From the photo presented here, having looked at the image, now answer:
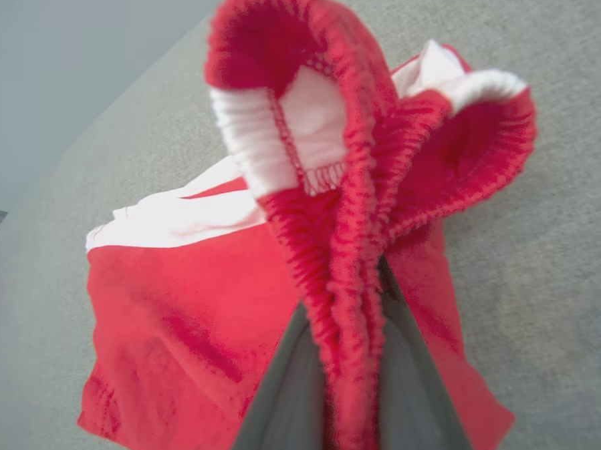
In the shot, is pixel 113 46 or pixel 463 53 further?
pixel 113 46

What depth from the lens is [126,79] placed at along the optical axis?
2.248 ft

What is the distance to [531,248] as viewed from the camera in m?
0.116

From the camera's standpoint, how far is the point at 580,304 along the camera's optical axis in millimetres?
104

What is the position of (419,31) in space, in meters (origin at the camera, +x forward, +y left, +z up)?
(0.167, -0.063, 0.104)

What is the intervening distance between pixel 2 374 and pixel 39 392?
0.427 feet

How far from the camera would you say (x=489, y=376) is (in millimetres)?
115

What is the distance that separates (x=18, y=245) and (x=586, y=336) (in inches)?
23.51

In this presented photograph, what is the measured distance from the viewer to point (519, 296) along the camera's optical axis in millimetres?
115

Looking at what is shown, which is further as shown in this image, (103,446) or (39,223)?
(39,223)

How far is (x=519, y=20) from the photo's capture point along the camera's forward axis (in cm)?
13.8

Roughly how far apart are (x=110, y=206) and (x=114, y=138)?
3.40 inches

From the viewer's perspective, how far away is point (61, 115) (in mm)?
736

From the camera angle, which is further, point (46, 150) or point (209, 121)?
point (46, 150)

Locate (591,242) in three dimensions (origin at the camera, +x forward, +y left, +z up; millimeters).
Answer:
(105, -104, -6)

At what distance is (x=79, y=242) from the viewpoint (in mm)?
338

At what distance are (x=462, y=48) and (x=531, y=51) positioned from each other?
31 millimetres
